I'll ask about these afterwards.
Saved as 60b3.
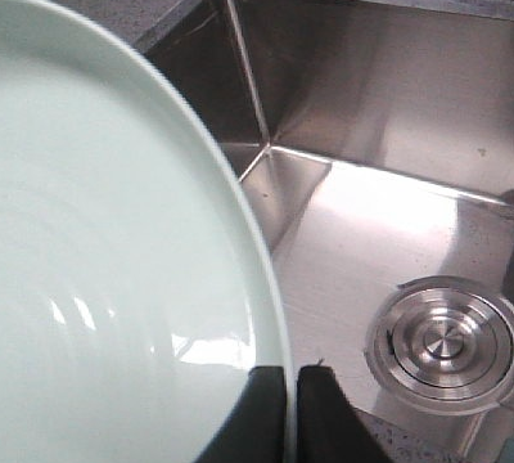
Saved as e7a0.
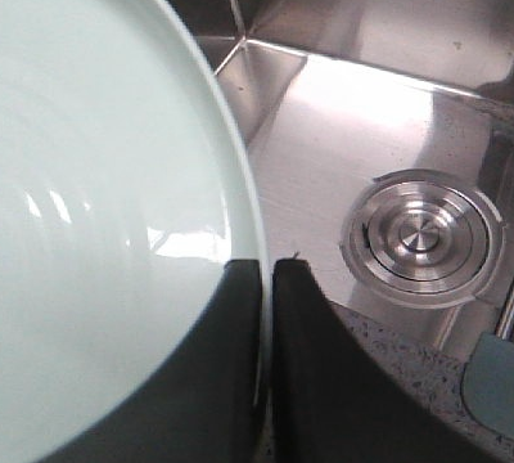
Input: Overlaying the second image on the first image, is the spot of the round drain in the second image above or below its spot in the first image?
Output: above
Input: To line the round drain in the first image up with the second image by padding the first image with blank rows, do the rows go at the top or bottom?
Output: bottom
